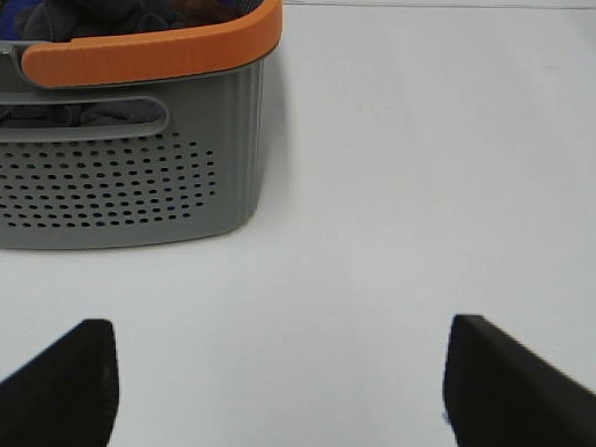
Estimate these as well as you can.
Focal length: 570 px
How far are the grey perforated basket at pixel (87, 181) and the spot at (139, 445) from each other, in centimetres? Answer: 17.0
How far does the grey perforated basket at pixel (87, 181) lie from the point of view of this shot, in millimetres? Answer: 375
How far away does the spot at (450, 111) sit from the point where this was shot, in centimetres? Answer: 58.2
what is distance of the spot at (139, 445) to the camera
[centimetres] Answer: 35.3
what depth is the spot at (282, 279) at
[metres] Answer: 0.438
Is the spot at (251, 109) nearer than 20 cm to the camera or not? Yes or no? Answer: No.
